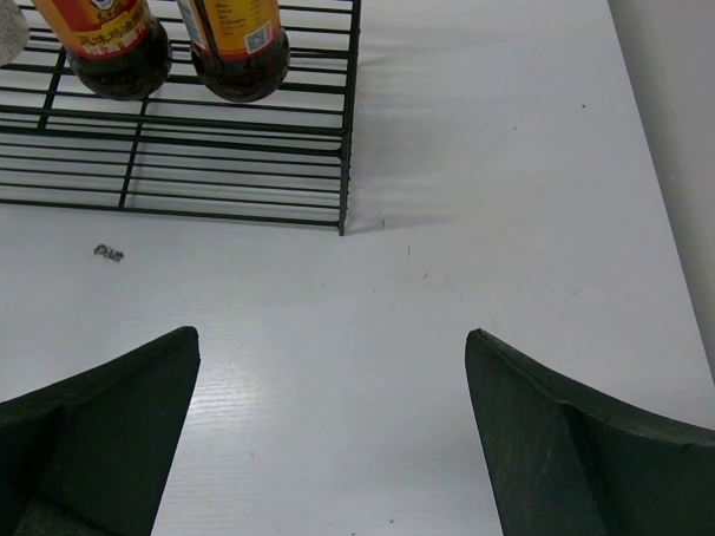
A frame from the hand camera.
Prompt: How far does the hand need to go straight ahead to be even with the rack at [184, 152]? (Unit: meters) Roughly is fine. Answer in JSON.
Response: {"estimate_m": 0.31}

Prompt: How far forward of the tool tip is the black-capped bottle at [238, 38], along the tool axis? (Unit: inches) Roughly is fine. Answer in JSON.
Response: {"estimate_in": 8}

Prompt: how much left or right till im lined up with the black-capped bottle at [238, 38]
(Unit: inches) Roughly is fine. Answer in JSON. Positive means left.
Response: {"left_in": 2}

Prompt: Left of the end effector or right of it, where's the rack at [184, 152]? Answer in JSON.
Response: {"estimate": "left"}

